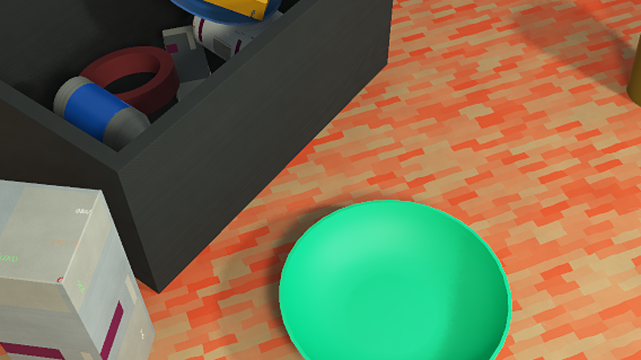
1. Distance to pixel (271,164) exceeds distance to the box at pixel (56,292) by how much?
About 28.0cm
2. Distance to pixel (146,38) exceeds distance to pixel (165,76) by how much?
About 12.6cm
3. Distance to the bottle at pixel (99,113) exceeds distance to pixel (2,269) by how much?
About 21.8cm
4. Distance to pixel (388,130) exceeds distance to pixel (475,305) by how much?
About 15.4cm
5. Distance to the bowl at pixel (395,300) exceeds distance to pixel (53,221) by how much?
About 18.4cm
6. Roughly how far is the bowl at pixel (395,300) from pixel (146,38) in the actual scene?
About 44.0cm
